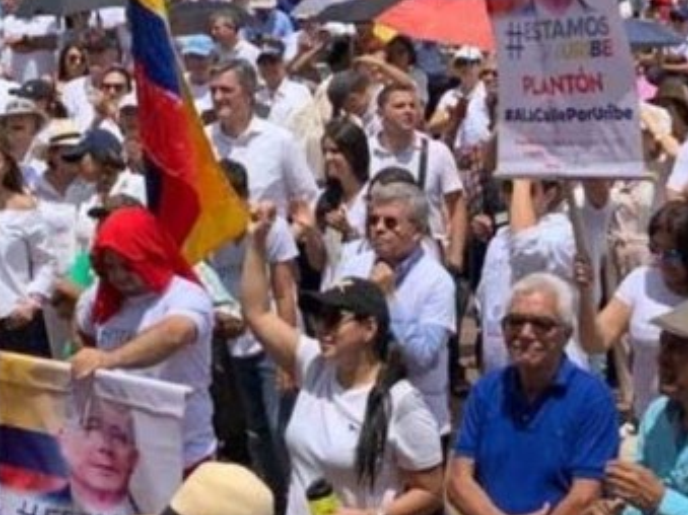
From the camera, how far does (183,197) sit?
8167 millimetres

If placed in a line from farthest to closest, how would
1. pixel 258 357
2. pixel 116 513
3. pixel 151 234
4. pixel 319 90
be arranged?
pixel 319 90 > pixel 258 357 > pixel 151 234 > pixel 116 513

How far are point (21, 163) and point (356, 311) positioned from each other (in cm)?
515

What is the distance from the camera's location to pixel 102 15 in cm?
2189

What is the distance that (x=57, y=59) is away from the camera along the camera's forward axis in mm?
19097

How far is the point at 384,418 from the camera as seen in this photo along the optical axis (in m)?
7.08

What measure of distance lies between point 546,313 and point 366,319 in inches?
23.5

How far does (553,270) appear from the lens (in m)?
9.32

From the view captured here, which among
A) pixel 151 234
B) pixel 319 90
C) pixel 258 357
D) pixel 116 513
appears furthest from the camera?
pixel 319 90

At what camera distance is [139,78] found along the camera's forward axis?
8.29 m

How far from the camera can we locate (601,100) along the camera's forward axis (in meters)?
7.83

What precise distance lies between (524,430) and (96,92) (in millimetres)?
8639

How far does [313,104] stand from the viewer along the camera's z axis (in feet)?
46.3

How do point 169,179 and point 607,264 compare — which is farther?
point 607,264

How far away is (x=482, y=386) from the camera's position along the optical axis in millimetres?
6990

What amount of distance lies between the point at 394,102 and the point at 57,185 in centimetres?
153

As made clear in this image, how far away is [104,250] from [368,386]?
111 cm

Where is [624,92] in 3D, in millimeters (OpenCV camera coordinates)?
(827, -489, 7773)

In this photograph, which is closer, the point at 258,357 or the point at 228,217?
the point at 228,217

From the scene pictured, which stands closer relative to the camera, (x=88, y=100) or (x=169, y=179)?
(x=169, y=179)

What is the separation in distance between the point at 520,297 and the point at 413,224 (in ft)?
5.59

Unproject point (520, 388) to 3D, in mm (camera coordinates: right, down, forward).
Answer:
(460, 341, 6870)

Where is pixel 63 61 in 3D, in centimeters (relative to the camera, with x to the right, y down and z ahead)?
(-187, -131, 1770)
